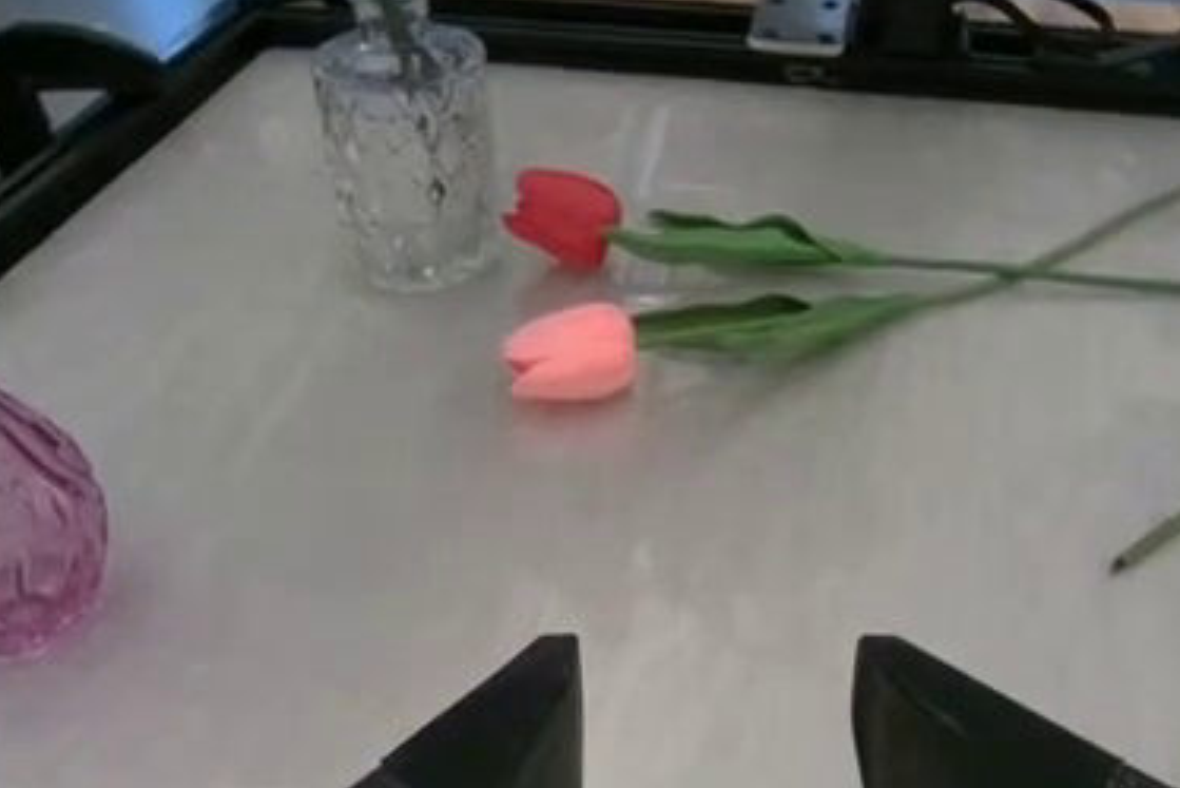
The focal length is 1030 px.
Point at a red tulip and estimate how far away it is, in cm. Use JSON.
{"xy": [567, 204], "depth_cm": 39.1}
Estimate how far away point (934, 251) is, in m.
0.428
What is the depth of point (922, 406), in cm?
35.4
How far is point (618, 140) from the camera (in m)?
0.501
